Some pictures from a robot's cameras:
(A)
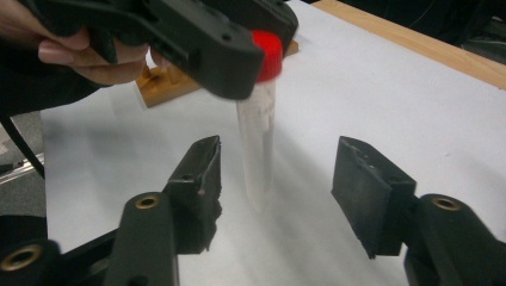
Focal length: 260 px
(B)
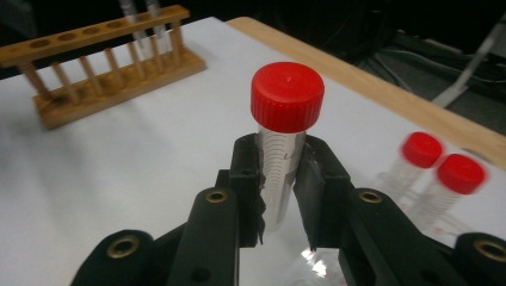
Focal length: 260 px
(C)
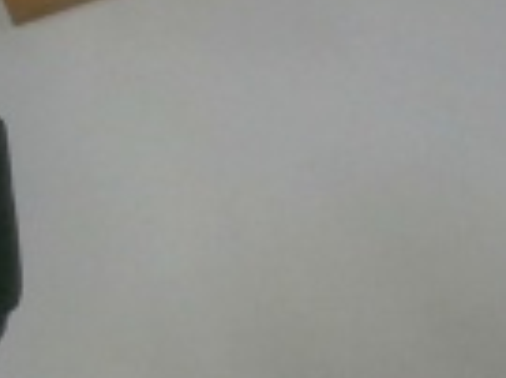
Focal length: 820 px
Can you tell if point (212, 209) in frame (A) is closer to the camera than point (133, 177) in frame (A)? yes
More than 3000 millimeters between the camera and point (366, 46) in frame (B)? no
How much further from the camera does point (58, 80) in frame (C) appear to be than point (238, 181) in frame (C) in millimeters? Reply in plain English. Just about 49 millimeters.
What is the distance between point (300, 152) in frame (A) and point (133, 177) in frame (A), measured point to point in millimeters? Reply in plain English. Approximately 171 millimeters.
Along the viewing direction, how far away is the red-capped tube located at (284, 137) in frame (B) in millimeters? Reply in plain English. I'd say 71 millimeters.
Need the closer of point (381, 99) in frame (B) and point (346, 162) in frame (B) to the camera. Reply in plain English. Looks like point (346, 162) in frame (B).
